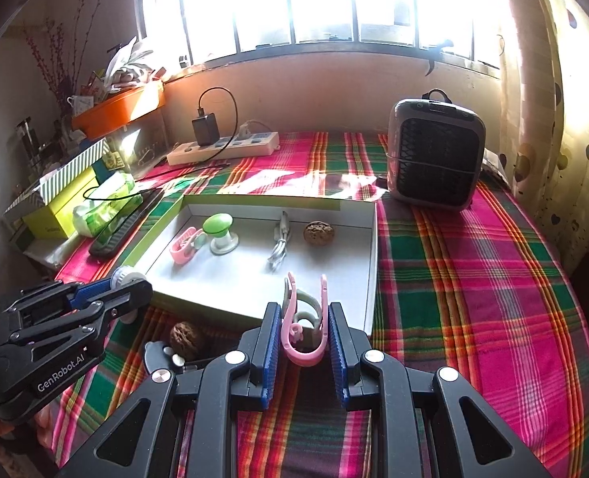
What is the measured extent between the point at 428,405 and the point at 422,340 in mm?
119

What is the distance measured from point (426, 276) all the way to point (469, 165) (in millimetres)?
139

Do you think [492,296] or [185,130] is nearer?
[492,296]

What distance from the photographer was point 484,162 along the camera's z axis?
31.3 centimetres

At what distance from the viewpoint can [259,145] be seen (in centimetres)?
43.9

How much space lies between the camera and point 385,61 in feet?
1.32

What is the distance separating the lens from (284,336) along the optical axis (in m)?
0.11

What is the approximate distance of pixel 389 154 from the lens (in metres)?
0.27

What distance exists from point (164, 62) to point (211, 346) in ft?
2.22

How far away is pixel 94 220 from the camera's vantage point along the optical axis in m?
0.31

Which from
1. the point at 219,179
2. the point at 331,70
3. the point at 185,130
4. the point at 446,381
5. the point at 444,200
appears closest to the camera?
the point at 446,381

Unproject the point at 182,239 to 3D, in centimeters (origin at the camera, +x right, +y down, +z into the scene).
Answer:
(-12.8, 0.0, 26.0)

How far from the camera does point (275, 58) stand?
45.1 centimetres

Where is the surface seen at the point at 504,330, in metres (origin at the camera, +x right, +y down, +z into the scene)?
(0.184, 0.079, 0.146)

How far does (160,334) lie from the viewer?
0.617 feet

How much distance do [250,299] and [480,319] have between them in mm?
207

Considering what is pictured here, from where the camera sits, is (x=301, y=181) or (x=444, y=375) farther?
(x=301, y=181)

